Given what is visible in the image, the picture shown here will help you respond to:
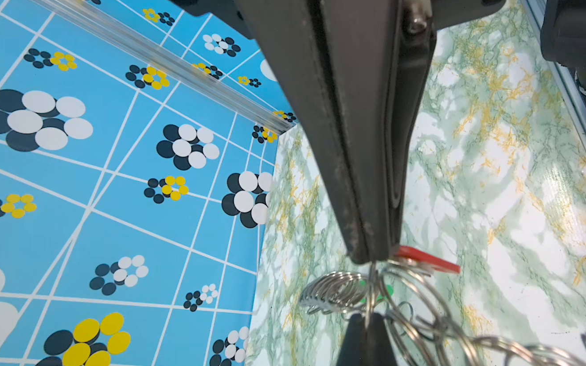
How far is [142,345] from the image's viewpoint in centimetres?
66.2

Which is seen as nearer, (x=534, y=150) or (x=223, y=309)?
(x=534, y=150)

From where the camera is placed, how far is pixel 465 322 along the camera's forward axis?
358 millimetres

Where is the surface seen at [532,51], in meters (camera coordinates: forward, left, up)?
(0.374, -0.366, 0.190)

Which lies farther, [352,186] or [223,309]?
[223,309]

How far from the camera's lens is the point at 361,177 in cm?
7.0

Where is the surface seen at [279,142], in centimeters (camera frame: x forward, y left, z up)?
(93.8, 3.0, 12.0)

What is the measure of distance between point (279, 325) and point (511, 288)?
464 millimetres

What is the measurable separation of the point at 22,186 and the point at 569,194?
2.740 feet

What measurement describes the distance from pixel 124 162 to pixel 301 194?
37.2 centimetres

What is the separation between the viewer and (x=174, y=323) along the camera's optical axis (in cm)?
70.0

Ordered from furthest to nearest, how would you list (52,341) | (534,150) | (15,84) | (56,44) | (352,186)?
(56,44)
(15,84)
(52,341)
(534,150)
(352,186)

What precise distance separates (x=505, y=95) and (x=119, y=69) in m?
0.796

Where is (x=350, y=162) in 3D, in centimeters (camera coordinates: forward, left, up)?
(7.1, -1.5, 0.5)

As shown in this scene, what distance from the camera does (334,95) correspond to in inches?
2.69

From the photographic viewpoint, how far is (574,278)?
27.3cm

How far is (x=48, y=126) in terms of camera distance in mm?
662

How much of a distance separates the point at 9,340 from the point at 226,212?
380 millimetres

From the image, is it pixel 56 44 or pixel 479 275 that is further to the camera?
pixel 56 44

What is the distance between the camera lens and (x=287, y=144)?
0.890 metres

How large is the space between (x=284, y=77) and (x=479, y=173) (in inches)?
16.74

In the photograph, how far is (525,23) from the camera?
1.294ft

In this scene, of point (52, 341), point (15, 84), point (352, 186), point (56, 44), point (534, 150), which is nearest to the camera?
point (352, 186)
